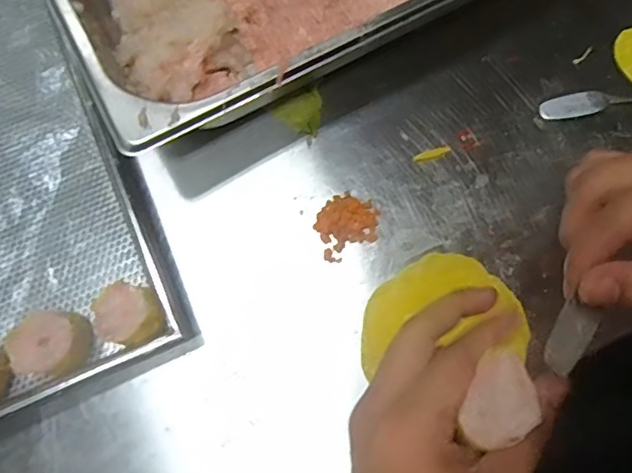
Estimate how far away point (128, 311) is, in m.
0.34
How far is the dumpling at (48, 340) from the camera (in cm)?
34.9
